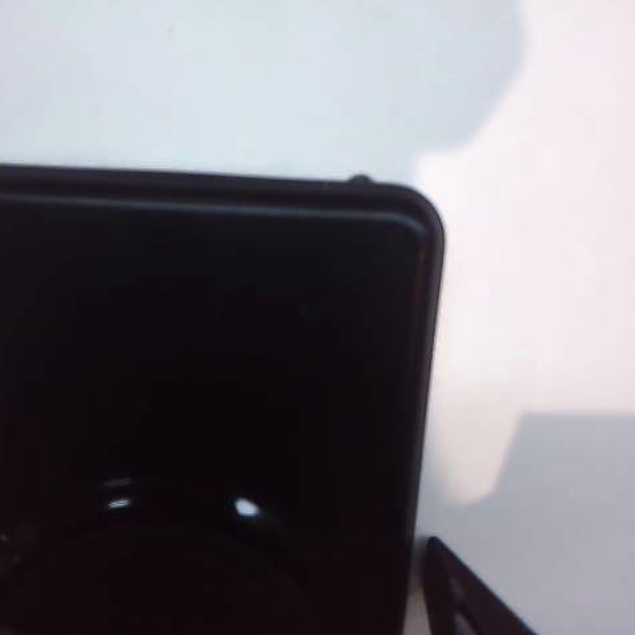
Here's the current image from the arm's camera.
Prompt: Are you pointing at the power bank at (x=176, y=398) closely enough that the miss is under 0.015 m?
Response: no

